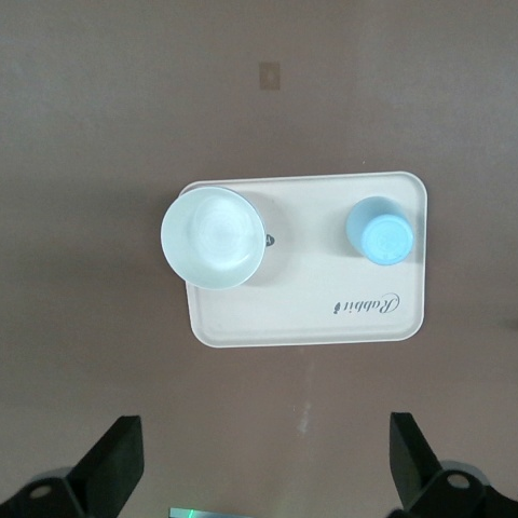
Shift needed to aim at the blue cup, excluding any forward motion? I need it in mm. No need to be exact.

95 right, then 74 up

The gripper needs to line up with the white tray @ column 314, row 291; what side-to-side move does that take? I need it in mm. No need to be exact.

36 right

What advance is still needed to bring the fingertips level with the white tray @ column 314, row 291? I need it in mm. No need to be exact. Digits only.

387

Is the blue cup still farther away than 600 millimeters along the line the tool tip is pointing? Return a boolean.

False

